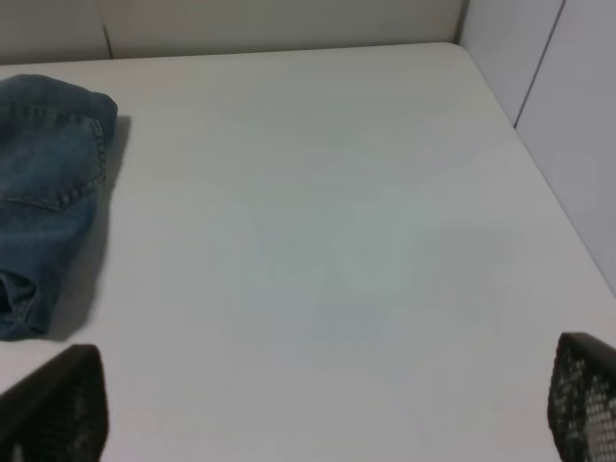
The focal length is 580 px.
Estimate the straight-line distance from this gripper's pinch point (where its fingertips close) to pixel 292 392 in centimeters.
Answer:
28.8

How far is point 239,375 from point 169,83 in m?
0.35

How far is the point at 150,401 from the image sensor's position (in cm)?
38.8

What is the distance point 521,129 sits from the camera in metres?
0.59

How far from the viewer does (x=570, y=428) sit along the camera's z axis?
11.5 cm

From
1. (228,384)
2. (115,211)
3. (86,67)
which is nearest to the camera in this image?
(228,384)

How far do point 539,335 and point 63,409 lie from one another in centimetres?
40.0

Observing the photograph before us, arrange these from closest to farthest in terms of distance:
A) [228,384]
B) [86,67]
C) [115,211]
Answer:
[228,384], [115,211], [86,67]

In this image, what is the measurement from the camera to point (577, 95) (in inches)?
19.12

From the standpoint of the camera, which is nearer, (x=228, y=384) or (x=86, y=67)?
(x=228, y=384)

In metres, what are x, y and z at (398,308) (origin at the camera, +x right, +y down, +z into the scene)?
(0.068, 0.058, 0.446)

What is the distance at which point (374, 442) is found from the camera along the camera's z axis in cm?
37.7

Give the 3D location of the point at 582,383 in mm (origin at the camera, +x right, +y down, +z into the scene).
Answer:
(50, 28, 109)

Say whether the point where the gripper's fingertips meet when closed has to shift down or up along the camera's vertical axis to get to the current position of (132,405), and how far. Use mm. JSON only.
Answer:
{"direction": "down", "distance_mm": 83}

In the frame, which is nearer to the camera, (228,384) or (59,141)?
(228,384)

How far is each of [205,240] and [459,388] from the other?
0.23 meters

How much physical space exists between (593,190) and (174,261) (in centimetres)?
34.2

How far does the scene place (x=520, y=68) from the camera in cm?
57.7

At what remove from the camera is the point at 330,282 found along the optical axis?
0.46 m

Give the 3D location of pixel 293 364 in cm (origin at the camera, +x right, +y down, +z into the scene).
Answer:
(-1.2, 9.2, 41.0)

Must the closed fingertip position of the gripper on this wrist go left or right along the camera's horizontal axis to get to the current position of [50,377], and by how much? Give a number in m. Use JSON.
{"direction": "left", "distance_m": 0.046}

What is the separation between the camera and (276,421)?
0.38 meters

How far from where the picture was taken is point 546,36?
20.66 inches

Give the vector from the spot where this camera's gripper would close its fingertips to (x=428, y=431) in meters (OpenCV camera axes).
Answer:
(0.075, 0.099, 0.262)

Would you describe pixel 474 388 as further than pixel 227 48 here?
No

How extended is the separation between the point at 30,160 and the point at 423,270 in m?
0.34

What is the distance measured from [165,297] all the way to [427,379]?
201mm
